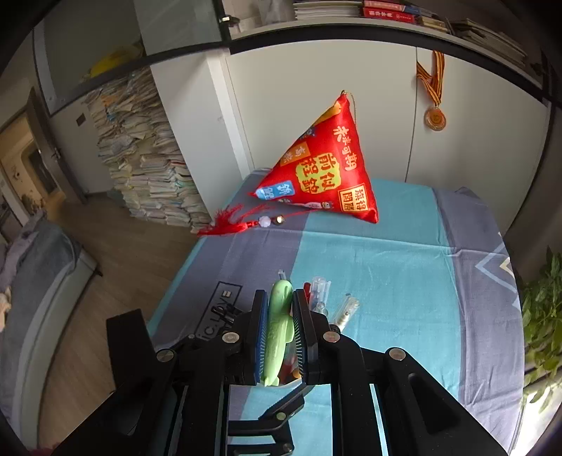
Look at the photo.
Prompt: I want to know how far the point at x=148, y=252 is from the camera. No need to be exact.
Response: 45 inches

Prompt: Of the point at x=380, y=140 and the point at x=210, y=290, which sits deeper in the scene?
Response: the point at x=380, y=140

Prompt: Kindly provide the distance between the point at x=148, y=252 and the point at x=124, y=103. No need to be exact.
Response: 34 inches

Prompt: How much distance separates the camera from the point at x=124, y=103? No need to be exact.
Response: 26 inches

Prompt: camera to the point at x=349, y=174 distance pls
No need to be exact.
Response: 12 inches

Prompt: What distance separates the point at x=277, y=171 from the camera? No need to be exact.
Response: 12 inches

